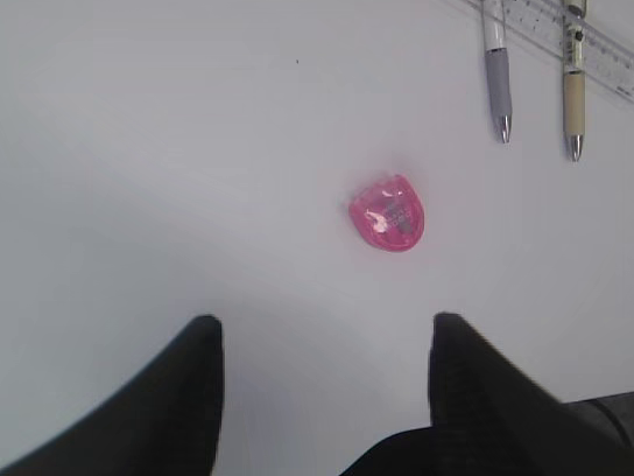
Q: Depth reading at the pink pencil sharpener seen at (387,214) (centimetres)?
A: 32 centimetres
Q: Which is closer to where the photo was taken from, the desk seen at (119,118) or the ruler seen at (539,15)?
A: the desk
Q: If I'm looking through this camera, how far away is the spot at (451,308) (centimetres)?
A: 35 centimetres
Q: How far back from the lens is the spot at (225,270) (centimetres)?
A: 31 centimetres
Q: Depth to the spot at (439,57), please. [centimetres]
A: 33 centimetres
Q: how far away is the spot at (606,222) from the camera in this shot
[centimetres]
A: 38 centimetres
